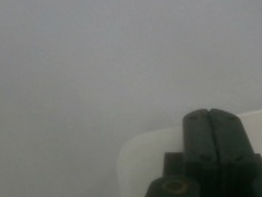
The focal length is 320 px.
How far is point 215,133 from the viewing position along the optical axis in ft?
0.284

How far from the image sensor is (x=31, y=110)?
15.4 centimetres

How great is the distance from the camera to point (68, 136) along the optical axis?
149 mm

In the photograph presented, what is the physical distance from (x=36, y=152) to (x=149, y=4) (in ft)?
0.286

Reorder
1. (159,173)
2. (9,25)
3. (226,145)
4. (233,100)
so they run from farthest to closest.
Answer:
(9,25) → (233,100) → (159,173) → (226,145)

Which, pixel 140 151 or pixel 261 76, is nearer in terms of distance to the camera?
pixel 140 151

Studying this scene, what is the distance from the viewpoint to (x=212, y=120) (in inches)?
3.63

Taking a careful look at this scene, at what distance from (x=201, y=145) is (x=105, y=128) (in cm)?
7.2

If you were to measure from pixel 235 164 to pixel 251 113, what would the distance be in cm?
4.3

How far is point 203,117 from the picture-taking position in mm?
95

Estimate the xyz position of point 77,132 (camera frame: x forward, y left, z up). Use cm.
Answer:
(14.9, 2.4, -1.6)

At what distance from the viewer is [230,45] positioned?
14.6 centimetres

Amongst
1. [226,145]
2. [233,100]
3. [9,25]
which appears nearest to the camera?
[226,145]

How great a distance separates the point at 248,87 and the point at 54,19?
9.8 cm

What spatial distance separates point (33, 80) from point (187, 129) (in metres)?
0.090

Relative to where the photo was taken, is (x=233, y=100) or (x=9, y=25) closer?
(x=233, y=100)

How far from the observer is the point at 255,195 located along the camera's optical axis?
6.6 cm

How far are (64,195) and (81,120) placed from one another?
34 millimetres

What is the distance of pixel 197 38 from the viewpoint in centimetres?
14.9

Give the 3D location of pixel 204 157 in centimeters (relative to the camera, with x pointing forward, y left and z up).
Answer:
(7.8, -1.9, -1.5)

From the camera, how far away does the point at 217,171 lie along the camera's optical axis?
75 mm

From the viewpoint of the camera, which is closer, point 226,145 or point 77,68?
point 226,145

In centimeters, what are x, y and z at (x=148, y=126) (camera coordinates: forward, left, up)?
(14.5, -0.8, -1.3)
